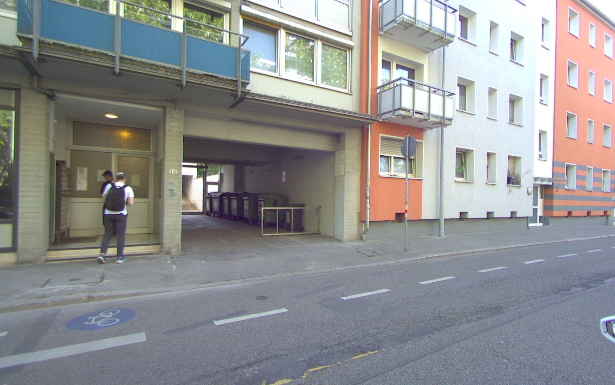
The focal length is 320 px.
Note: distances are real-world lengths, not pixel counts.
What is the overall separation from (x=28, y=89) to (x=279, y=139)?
5.68 meters

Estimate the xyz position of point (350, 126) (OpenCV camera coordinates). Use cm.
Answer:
(132, -212, 1018)

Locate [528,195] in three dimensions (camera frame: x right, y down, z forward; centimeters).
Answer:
(1076, 2, 1557)

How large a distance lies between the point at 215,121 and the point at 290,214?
4.35m

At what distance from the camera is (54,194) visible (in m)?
7.10

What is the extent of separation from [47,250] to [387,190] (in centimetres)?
925

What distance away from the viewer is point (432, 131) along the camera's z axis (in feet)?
39.1

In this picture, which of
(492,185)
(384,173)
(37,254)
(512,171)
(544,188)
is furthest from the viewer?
(544,188)

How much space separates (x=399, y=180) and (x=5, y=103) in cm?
1039

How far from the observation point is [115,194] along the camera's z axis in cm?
627

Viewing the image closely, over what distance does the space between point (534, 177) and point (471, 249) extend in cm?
934

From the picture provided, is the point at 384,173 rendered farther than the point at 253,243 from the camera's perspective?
Yes

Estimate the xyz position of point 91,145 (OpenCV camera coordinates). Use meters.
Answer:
(-6.04, -1.30, 8.71)

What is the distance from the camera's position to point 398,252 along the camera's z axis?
340 inches

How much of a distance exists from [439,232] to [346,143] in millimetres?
5061

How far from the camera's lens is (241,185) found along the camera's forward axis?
19265mm

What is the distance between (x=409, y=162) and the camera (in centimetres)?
1188

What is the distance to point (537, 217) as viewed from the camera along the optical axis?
56.5ft

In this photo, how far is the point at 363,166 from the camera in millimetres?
10212

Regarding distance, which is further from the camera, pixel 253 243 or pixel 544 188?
pixel 544 188

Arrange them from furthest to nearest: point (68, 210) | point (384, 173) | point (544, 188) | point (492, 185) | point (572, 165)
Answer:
point (572, 165) > point (544, 188) > point (492, 185) > point (384, 173) > point (68, 210)

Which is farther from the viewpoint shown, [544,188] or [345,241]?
[544,188]

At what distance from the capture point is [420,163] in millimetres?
11656
